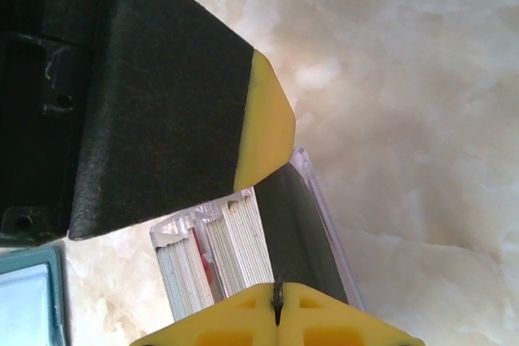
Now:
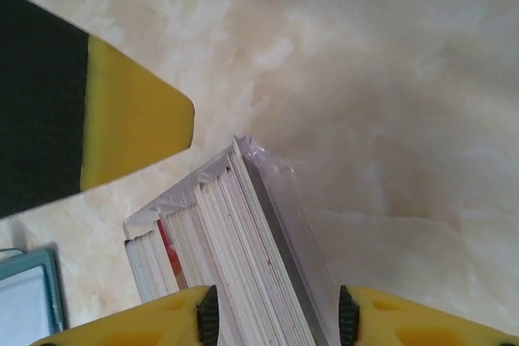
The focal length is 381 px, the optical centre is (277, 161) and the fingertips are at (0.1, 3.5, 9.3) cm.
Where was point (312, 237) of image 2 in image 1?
[345, 257]
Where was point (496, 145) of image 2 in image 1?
out of view
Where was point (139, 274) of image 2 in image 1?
[170, 281]
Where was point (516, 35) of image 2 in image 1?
out of view
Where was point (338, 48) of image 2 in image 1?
[387, 74]
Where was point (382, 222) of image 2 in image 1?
[419, 248]
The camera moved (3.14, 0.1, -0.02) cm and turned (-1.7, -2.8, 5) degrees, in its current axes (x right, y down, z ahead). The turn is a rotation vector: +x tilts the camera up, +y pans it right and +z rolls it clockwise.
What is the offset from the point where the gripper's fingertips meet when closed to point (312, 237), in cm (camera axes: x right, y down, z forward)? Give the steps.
Same point in image 1: (345, 257)
Lens distortion: small
With the camera's turn undone = (345, 257) rotated by (1.7, 2.8, -5) degrees = (372, 239)
Disparity in x = 372 - 312 = 60 px
Pixels from centre = 372 - 277 = 95 px
Depth = (focal length * move right - pixels from centre * move ahead) / disparity = (381 * 3.14 - 95 * (-0.02)) / 60 = (1196.34 - (-1.9)) / 60 = 1198.24 / 60 = 20.0 cm
Right of the camera = (x - centre x) * depth / focal length = (312 - 277) * 20.0 / 381 = 1.8 cm
Down from the camera = (y - centre y) * depth / focal length = (237 - 161) * 20.0 / 381 = 4.0 cm
Offset = (right, down, depth) - fingertips = (1.8, 4.0, 20.0) - (0.1, 3.5, 9.3) = (1.7, 0.5, 10.7) cm
Between the fingers? no
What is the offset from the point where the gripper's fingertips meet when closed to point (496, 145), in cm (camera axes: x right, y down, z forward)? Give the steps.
Same point in image 1: out of view, so can't triangulate
Depth by eye ~ 16.0 cm
Right of the camera = (x - centre x) * depth / focal length = (496 - 277) * 16.0 / 381 = 9.2 cm
Down from the camera = (y - centre y) * depth / focal length = (145 - 161) * 16.0 / 381 = -0.7 cm
Offset = (right, down, depth) - fingertips = (9.2, -0.7, 16.0) - (0.1, 3.5, 9.3) = (9.1, -4.2, 6.7) cm
Between the fingers? no
